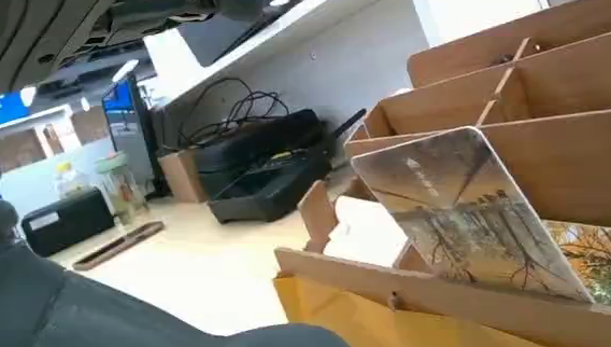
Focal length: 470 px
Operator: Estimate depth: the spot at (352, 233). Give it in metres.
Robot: 0.259 m.
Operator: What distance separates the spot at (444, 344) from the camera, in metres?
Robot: 0.160 m.
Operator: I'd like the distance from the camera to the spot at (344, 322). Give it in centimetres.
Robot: 21.5 cm.
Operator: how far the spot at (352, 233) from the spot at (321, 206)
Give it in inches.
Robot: 1.0 in.
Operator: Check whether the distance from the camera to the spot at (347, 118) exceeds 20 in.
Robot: Yes.
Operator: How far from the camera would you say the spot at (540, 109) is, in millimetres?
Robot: 221 mm.
